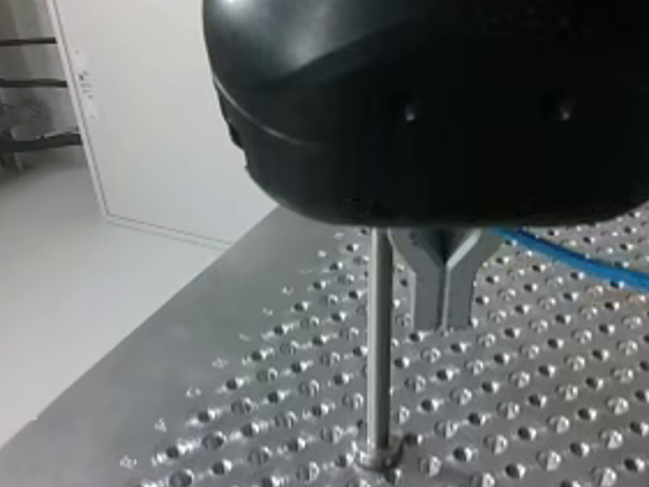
Euclidean point (310, 471)–the post located at (382, 349):
2.3 inches
point (532, 393) → point (45, 303) length:
56.5 inches
closer to camera (the post located at (382, 349) vs point (45, 303)):
the post located at (382, 349)
point (310, 471) camera distance:
10.1 inches
point (160, 86)/point (28, 211) closer to camera:
point (160, 86)
